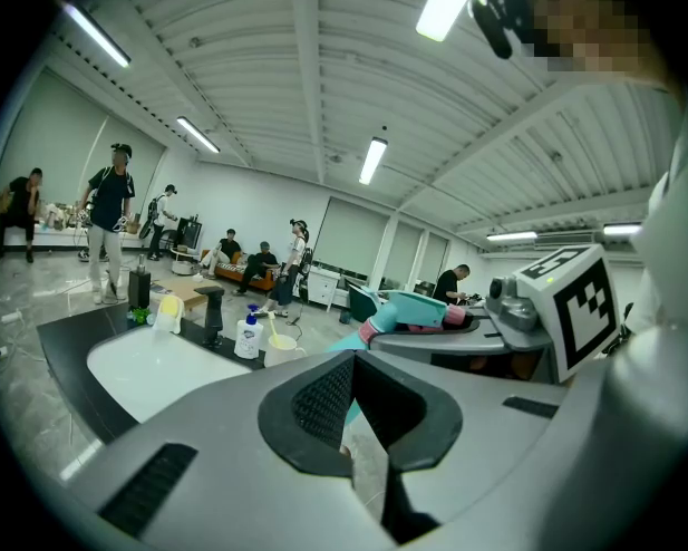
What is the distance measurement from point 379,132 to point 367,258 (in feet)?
8.65

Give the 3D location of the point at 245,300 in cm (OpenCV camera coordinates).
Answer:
(-162.4, 42.3, 256.3)

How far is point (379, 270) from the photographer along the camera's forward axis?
3935 mm

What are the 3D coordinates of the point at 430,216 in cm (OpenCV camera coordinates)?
(211.3, -142.2, 367.1)

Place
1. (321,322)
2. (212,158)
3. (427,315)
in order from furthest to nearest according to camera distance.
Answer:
(212,158) → (321,322) → (427,315)

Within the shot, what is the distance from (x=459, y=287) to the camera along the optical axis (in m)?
4.04

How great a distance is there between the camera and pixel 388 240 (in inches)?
153.69

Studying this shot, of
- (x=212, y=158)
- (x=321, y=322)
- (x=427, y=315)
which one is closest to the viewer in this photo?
(x=427, y=315)

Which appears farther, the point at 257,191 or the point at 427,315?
the point at 257,191

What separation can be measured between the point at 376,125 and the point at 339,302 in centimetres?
316.8

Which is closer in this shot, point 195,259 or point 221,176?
point 195,259

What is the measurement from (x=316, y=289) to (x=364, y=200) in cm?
235.5

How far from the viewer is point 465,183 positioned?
2.06m

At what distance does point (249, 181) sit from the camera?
135.73 inches

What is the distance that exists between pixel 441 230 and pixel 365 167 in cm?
289.1

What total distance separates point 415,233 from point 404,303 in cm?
441.1

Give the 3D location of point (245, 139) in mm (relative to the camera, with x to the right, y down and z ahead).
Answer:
(-1945, -2636, 2471)

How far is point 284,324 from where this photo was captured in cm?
226.3

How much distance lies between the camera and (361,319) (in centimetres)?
330.8

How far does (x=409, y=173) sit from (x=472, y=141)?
1210mm

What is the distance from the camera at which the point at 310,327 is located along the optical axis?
8.003 ft

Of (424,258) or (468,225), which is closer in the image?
(468,225)

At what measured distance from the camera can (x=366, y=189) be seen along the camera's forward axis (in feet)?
11.49
